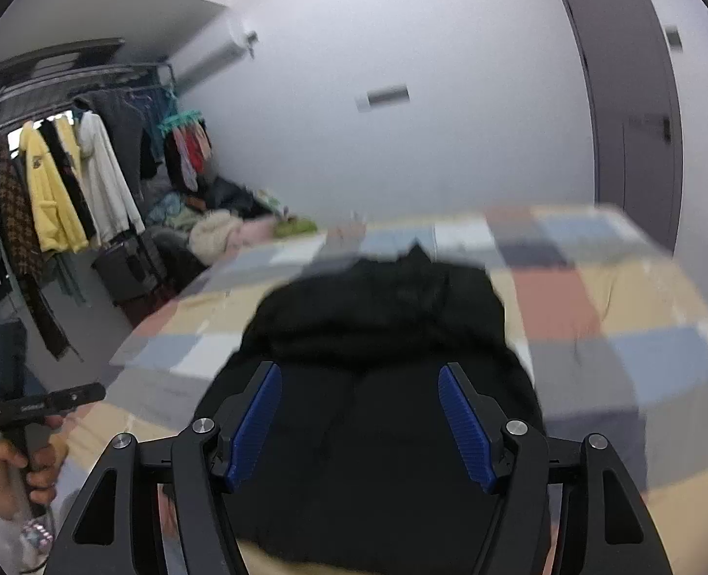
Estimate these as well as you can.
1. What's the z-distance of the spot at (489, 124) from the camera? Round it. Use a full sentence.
The spot at (489, 124) is at a depth of 155 cm.
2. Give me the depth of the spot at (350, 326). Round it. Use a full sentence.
The spot at (350, 326) sits 48 cm from the camera.
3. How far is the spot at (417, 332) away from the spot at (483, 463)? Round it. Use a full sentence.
The 3D distance between the spot at (417, 332) and the spot at (483, 463) comes to 40 cm.
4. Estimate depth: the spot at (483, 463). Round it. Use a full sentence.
In camera coordinates, the spot at (483, 463) has a depth of 6 cm.
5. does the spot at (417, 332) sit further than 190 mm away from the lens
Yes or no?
Yes
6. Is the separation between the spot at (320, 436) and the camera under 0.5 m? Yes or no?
Yes
